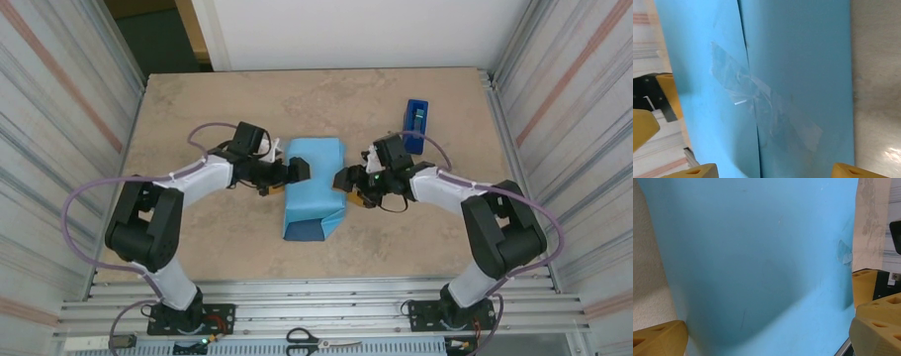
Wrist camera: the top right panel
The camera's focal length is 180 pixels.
Depth aside, aligning with the paper at column 802, row 54 needs a move of 12 mm right and 58 mm up.
The approach depth from the fingertips to the paper at column 802, row 54 is about 13 mm.
